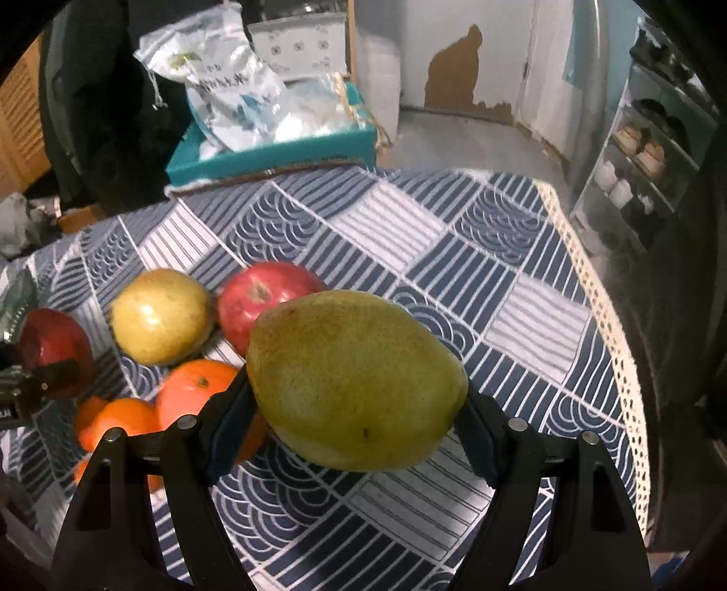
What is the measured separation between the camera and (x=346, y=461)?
82 millimetres

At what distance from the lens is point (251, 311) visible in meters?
0.146

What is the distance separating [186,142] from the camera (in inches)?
16.18

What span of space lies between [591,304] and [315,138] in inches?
15.70

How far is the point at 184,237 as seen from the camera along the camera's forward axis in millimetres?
237

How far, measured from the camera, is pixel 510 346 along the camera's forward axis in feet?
0.568

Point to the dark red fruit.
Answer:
[55, 346]

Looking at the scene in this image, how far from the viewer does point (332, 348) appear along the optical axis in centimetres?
8.2

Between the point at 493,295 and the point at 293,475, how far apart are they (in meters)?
0.190

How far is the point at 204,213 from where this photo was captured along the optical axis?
0.240 metres

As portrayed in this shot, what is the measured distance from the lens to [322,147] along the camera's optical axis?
381 mm

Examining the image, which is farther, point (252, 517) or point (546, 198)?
point (546, 198)

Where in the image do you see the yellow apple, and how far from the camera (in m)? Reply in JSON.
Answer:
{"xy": [161, 316], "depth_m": 0.145}

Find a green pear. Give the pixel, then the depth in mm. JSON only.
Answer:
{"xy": [355, 378], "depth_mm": 79}

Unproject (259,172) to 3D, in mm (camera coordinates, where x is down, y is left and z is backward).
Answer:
(-191, 144, -393)

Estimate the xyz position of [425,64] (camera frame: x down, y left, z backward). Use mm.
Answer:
(-1168, -375, -1035)

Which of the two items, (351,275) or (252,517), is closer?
(252,517)

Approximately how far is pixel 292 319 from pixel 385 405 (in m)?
0.041

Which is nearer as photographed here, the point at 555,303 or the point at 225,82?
the point at 555,303

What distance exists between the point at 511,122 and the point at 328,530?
1.910 m
